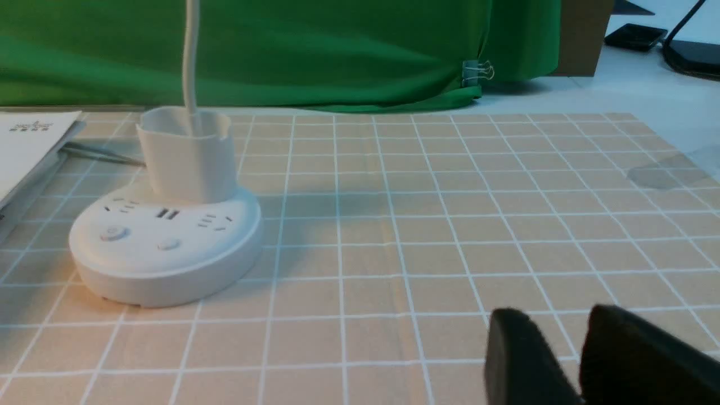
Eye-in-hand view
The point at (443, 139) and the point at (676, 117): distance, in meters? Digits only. 0.321
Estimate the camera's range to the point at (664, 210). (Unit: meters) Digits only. 0.471
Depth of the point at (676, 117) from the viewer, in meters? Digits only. 0.659
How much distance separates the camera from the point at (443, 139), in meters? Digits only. 0.584
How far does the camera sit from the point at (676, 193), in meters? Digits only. 0.500
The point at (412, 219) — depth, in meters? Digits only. 0.446
